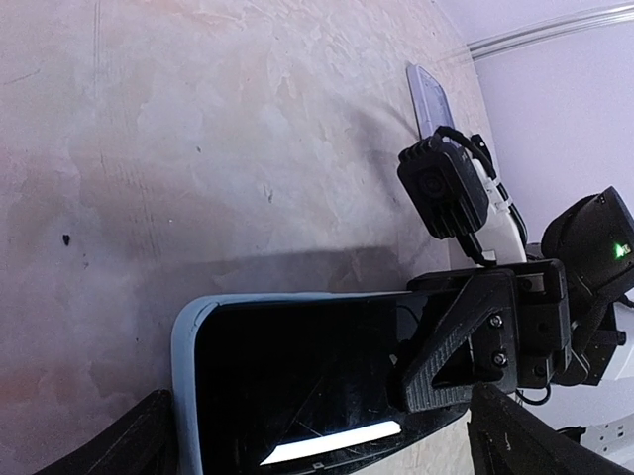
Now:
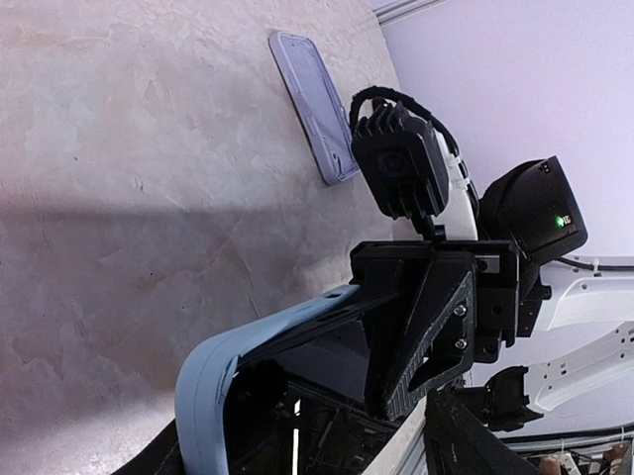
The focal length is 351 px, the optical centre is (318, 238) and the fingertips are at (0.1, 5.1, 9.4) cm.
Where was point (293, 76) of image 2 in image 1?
[424, 106]
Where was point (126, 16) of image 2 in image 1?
[259, 2]
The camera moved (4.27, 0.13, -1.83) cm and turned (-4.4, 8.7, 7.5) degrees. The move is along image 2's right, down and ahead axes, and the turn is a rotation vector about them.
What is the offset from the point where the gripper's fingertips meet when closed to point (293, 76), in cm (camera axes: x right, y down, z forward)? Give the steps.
Same point in image 1: (424, 106)
Lens distortion: too large to triangulate
Depth by eye ≈ 27.7 cm
Right of the camera ≈ -2.1 cm
Down from the camera ≈ -13.8 cm
From the fingertips = (right, down, depth) - fingertips = (-2.1, -13.8, 27.7) - (0.1, 5.1, 9.4) = (-2.2, -18.9, 18.3) cm
Is that point where the fingertips would close? no
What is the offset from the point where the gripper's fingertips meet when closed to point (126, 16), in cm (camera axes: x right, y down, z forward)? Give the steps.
Same point in image 1: (259, 2)
Lens distortion: too large to triangulate
Depth by eye ≈ 15.5 cm
Right of the camera ≈ -11.3 cm
Down from the camera ≈ -13.0 cm
From the fingertips = (right, down, depth) - fingertips = (-11.3, -13.0, 15.5) - (0.1, 5.1, 9.4) = (-11.4, -18.1, 6.1) cm
Is that point where the fingertips would close? no
